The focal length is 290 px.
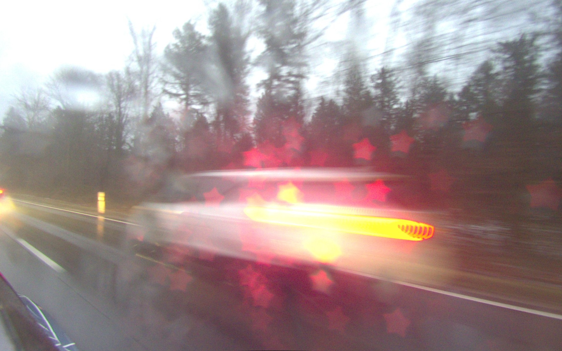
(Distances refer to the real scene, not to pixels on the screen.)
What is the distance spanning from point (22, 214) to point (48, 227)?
6.26 m

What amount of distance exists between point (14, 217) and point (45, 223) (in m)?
3.78

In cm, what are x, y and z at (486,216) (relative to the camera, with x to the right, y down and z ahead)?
(155, 30, 217)

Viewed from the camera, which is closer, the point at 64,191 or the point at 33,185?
the point at 64,191

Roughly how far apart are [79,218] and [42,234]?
486 centimetres

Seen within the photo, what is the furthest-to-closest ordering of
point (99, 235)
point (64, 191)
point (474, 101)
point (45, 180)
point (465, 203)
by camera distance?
point (45, 180) > point (64, 191) > point (99, 235) > point (474, 101) > point (465, 203)

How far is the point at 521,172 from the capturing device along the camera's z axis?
373 inches

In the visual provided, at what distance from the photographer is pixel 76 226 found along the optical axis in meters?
9.89

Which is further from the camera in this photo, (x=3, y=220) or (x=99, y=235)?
(x=99, y=235)

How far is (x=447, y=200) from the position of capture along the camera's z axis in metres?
2.35

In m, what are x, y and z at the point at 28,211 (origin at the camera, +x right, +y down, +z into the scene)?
(-13.21, 1.94, 15.56)

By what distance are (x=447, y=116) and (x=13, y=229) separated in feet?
70.2

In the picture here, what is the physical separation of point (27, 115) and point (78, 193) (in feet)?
134

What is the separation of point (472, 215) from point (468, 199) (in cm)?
14

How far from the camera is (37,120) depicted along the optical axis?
60462 millimetres

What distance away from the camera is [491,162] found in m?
8.66

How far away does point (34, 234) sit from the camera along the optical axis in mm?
8413

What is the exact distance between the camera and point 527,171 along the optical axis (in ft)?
30.8

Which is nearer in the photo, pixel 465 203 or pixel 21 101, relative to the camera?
pixel 465 203

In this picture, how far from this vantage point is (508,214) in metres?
2.15

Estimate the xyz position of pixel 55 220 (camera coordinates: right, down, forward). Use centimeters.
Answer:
(-872, 177, 1150)

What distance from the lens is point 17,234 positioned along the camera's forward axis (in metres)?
8.27

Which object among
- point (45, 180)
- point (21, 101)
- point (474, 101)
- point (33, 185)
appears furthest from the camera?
point (21, 101)
